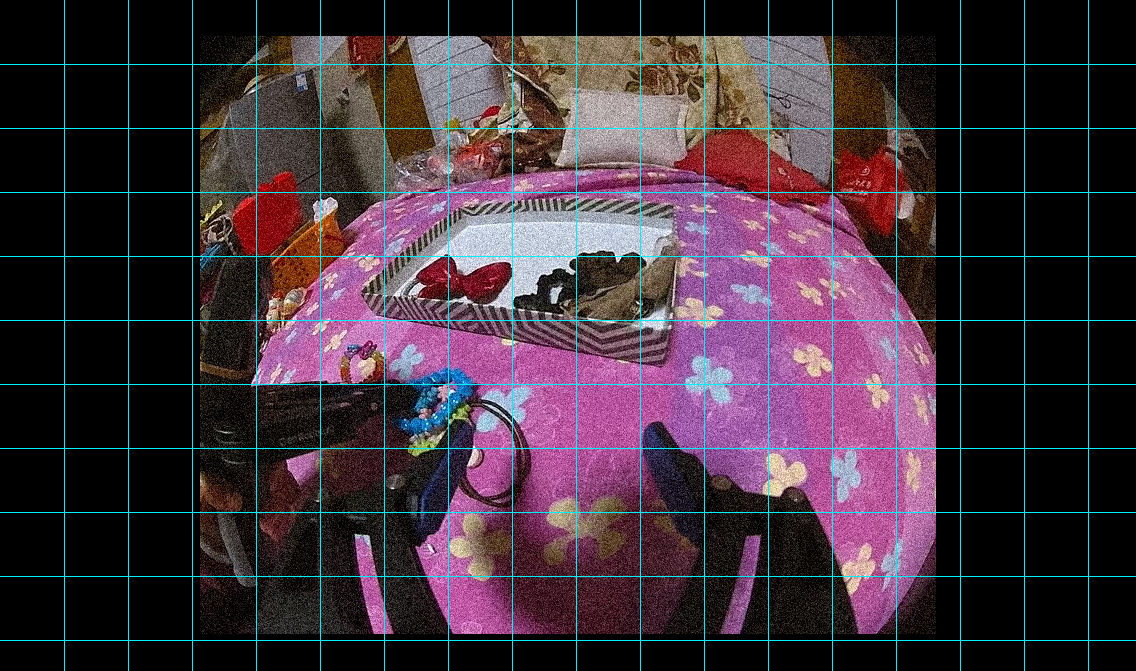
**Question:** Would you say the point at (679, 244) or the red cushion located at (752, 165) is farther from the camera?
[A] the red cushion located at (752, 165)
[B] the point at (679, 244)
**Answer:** [A]

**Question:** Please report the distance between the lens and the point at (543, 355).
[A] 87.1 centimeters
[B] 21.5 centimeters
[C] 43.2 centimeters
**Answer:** [B]

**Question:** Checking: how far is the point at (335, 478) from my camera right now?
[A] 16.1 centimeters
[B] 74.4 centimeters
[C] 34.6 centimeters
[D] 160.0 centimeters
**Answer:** [A]

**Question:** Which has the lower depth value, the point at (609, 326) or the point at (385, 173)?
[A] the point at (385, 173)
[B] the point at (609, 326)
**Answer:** [B]

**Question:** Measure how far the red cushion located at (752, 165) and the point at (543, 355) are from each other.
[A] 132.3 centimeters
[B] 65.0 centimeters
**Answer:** [B]

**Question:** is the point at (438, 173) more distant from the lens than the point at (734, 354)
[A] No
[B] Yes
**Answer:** [B]

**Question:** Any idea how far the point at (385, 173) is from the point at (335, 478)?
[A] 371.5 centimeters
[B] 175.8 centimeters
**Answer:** [B]

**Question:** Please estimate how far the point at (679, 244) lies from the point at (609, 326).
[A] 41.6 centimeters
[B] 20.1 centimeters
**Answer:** [B]

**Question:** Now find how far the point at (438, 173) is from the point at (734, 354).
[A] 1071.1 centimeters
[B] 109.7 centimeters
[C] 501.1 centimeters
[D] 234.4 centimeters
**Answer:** [B]

